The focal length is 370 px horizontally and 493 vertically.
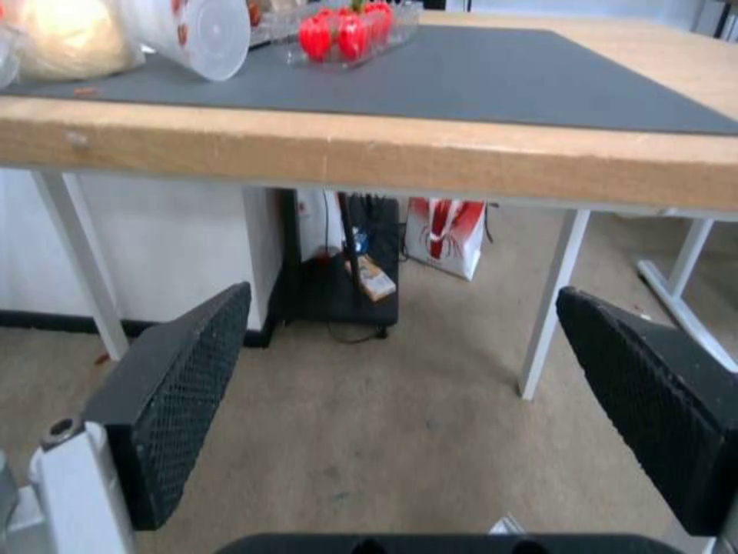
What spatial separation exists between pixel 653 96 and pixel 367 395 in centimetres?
88.0

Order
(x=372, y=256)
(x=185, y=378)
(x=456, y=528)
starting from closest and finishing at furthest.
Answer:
(x=185, y=378) → (x=456, y=528) → (x=372, y=256)

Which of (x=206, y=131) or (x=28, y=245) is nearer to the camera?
(x=206, y=131)

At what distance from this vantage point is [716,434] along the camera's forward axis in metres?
0.068

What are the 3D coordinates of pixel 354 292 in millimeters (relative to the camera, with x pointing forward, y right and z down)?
(1231, -45, 26)

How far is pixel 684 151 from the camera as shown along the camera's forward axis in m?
0.190

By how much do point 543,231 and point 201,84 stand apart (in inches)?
67.25

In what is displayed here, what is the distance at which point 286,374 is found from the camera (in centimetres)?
108.8

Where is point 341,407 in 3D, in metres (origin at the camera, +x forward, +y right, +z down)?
(1.017, -0.071, 0.257)

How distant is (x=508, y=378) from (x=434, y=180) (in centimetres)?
100.3

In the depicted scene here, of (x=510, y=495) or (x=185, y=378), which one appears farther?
(x=510, y=495)

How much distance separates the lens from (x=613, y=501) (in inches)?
33.18

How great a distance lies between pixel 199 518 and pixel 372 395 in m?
0.469

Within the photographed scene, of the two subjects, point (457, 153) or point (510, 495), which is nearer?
point (457, 153)

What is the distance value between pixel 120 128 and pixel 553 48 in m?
0.425

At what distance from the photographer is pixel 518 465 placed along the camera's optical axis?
907 mm

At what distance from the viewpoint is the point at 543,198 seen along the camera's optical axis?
20.2 centimetres

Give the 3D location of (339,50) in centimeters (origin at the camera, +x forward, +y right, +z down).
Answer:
(31.3, -2.4, -14.7)

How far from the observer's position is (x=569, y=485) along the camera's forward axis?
34.22 inches

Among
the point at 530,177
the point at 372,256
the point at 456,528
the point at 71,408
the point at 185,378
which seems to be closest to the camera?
the point at 185,378

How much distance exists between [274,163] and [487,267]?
4.534ft

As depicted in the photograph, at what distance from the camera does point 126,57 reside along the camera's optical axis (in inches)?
11.32

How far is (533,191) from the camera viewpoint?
200 millimetres
